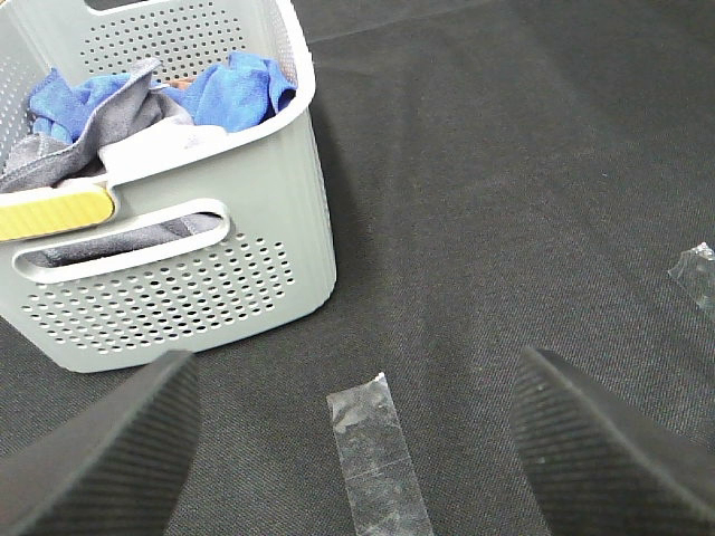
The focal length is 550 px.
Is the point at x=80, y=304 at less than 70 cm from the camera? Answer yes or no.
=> Yes
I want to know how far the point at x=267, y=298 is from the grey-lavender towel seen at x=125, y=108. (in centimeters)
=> 19.8 cm
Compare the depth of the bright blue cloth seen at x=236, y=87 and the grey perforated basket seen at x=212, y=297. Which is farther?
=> The bright blue cloth
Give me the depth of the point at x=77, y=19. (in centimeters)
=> 56.1 cm
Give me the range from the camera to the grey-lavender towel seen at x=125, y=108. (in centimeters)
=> 44.6 cm
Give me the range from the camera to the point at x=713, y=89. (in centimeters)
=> 56.4 cm
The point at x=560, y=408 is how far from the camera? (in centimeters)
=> 9.8 cm
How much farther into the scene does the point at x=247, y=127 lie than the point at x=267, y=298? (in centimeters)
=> 10.5 cm
